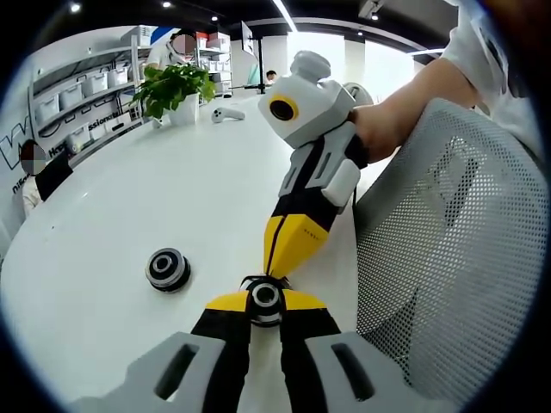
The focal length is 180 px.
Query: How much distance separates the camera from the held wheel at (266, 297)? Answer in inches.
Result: 5.1
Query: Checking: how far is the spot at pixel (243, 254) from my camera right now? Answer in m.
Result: 0.173
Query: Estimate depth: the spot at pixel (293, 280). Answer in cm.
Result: 15.2
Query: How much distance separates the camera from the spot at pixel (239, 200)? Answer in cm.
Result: 23.9
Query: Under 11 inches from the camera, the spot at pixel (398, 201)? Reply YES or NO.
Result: YES
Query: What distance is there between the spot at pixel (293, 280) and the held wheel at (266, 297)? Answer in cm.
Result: 3.3
